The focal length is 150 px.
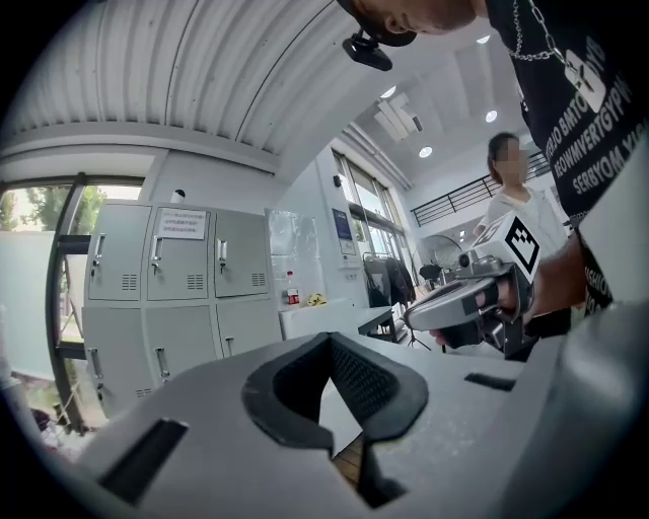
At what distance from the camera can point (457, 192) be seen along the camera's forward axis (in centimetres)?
446.2

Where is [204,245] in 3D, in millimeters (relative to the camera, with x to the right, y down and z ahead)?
(-563, -56, 604)

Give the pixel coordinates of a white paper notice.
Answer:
[183, 223]

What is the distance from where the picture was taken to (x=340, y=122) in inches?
42.89

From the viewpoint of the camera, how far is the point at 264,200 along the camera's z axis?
1.43m

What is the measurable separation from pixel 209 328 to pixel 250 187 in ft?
4.42

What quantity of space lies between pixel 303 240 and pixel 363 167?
4.56 m

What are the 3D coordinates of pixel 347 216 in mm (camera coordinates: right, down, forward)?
(338, -636, 2283)

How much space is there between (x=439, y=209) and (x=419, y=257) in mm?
2316

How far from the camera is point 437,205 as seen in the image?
5.00 meters

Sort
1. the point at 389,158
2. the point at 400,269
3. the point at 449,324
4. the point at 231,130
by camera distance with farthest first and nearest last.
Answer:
the point at 389,158
the point at 400,269
the point at 231,130
the point at 449,324

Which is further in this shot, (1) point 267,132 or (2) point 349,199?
(2) point 349,199

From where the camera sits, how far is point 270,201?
1473 mm

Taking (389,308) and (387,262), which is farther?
(387,262)

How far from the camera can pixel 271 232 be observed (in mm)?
952

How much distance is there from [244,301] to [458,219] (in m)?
6.69

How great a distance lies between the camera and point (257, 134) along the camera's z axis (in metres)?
1.24

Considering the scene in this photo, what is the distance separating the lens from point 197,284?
0.55 meters
